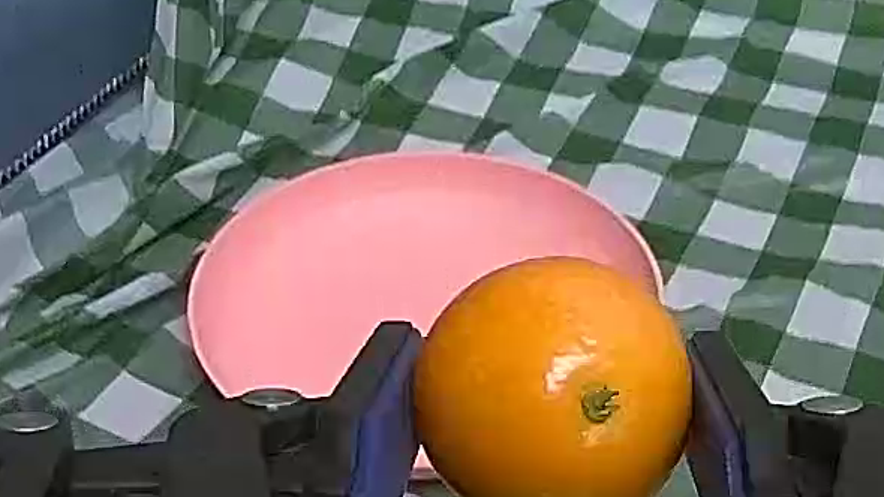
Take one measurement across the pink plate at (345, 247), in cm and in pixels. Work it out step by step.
Actual span ≈ 19.3 cm
Edge pixels: (189, 322), (595, 196)
Apparent span = √((595 − 189)² + (322 − 196)²) = 425 px
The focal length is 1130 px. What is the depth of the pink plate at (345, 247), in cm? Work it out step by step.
Distance = focal length × actual span / apparent span = 1130 × 19.3 / 425 = 51.3 cm
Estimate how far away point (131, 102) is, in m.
0.583
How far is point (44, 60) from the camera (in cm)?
52.2
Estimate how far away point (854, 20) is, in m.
0.687
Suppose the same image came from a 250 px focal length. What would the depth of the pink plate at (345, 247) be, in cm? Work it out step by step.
Distance = focal length × actual span / apparent span = 250 × 19.3 / 425 = 11.4 cm
